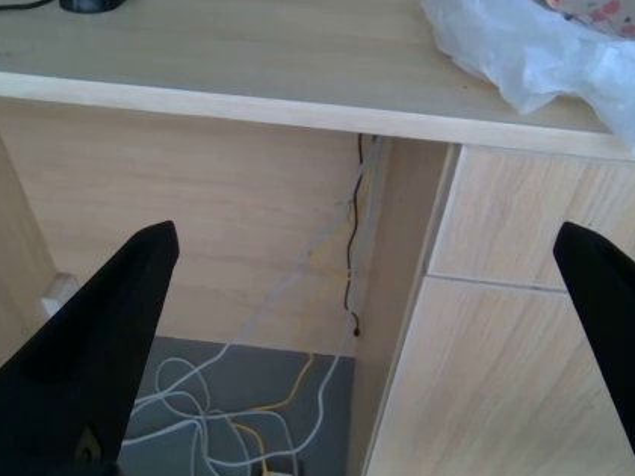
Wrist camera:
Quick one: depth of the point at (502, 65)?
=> 34.4 cm
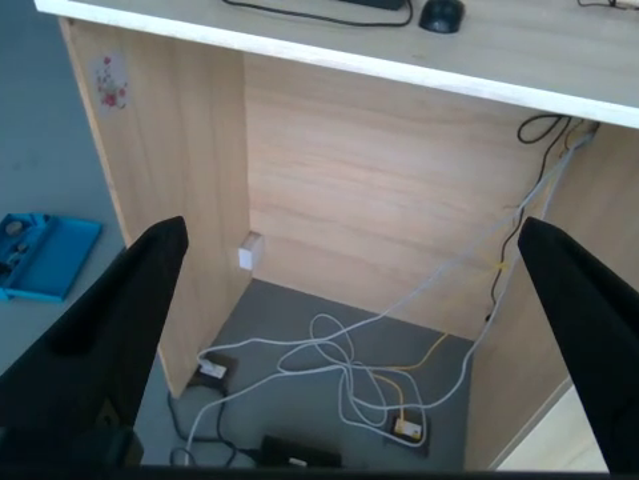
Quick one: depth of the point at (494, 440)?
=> 92.9 cm
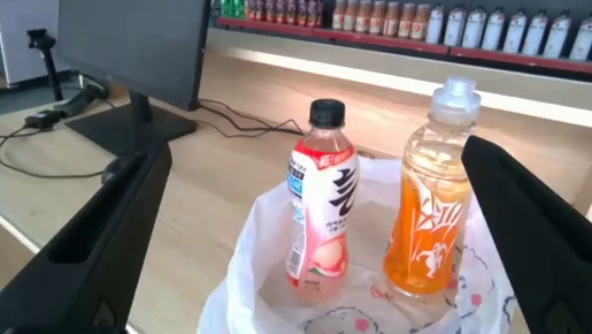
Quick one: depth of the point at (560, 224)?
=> 8.6 cm
